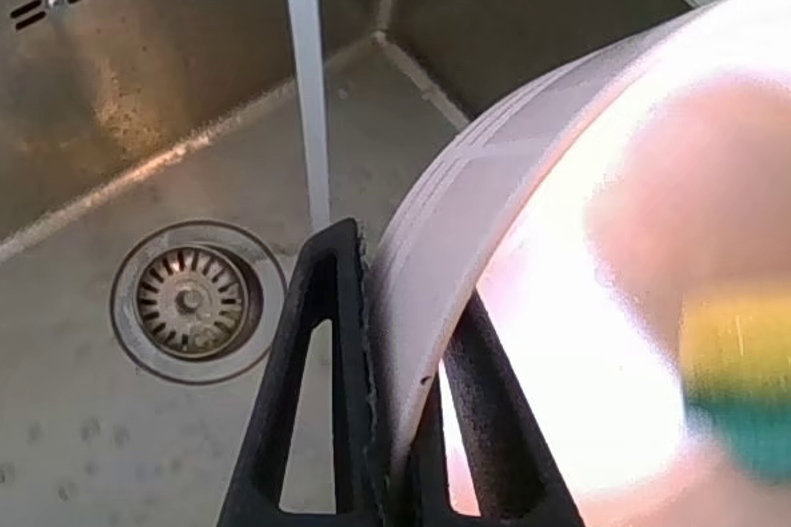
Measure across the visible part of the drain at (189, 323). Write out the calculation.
Physical size ≈ 11.3 cm
Opposite edges: (177, 381), (212, 222)
Size in the image = √((212 - 177)² + (381 - 222)²) = 163 px
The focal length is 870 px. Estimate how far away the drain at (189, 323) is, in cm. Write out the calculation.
Distance = focal length × physical size / size in the image = 870 × 11.3 / 163 = 60.3 cm
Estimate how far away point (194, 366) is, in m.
0.560
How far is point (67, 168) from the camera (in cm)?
55.7
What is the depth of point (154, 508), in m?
0.521
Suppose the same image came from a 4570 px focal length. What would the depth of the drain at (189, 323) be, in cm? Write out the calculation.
Distance = focal length × physical size / size in the image = 4570 × 11.3 / 163 = 316.8 cm
